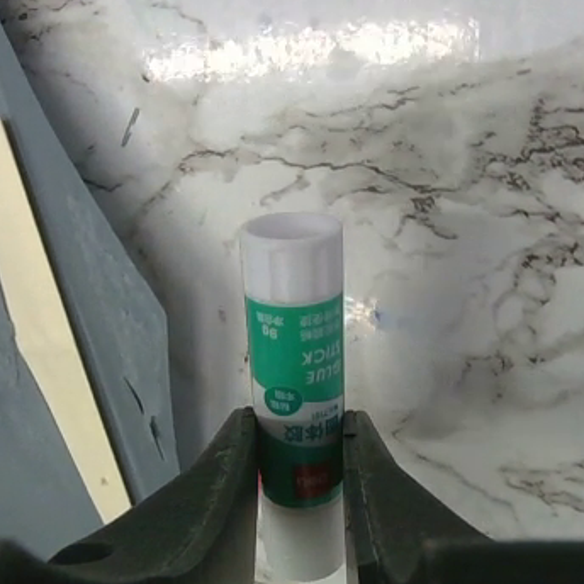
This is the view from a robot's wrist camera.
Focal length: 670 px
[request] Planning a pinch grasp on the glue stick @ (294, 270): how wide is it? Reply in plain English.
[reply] Maybe 1.7cm.
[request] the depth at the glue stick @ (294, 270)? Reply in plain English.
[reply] 11.6cm.
